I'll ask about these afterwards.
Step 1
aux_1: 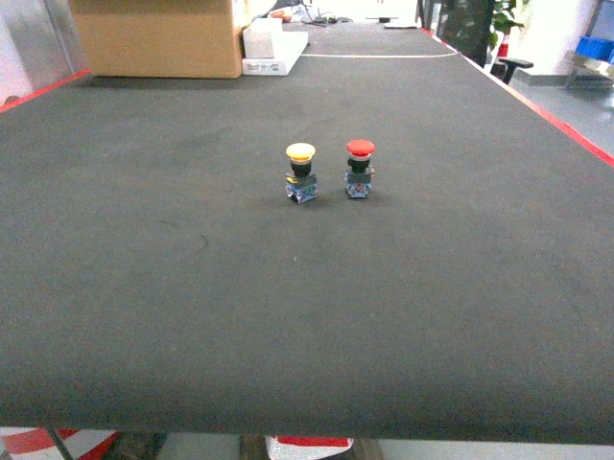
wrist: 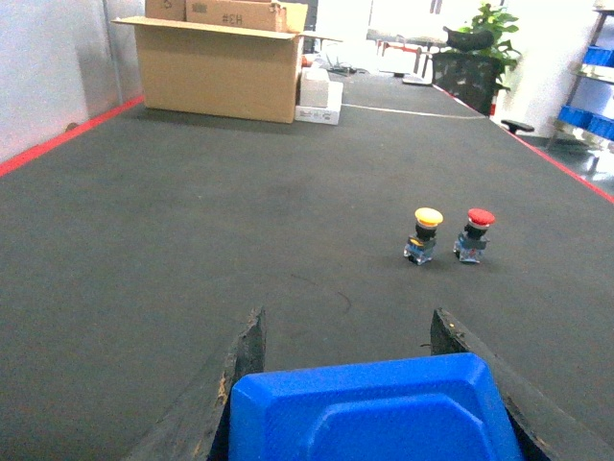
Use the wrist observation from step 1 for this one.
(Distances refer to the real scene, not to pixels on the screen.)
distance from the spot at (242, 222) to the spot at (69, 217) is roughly 27cm
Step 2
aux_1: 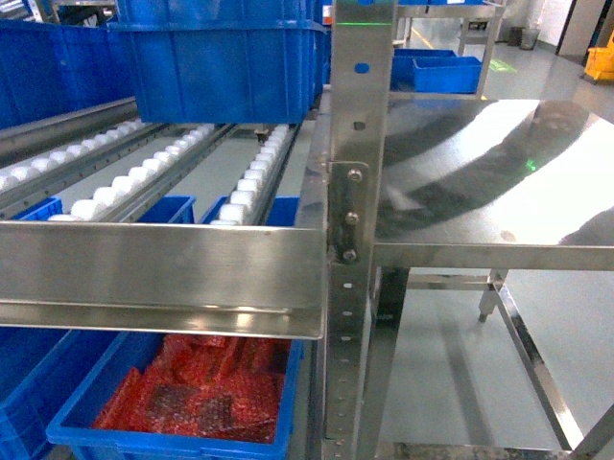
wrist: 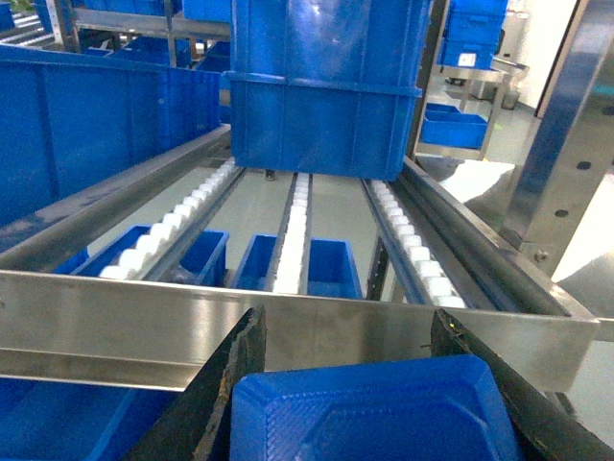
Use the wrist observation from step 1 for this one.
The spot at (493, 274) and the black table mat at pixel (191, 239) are 46cm apart.
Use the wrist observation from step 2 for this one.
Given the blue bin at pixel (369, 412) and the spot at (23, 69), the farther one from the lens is the spot at (23, 69).
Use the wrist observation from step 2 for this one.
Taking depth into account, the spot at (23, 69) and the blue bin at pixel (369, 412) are 48cm apart.
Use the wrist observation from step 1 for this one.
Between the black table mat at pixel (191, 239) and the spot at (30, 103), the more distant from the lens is the spot at (30, 103).
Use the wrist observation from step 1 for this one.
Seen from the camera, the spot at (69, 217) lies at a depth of 62cm.
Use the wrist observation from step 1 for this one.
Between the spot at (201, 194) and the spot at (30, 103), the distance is 47cm.
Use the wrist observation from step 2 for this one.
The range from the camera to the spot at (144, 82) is 65cm.
